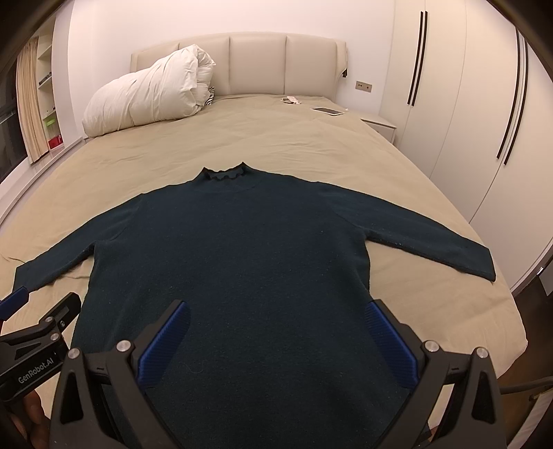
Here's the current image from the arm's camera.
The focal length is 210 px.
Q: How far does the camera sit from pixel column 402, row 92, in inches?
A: 53.6
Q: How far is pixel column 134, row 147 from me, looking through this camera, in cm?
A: 68.2
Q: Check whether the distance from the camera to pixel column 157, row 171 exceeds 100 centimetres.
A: No
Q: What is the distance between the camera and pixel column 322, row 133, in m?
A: 0.747
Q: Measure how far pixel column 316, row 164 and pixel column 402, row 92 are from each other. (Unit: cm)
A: 177.4
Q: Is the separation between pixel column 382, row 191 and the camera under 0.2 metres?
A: No
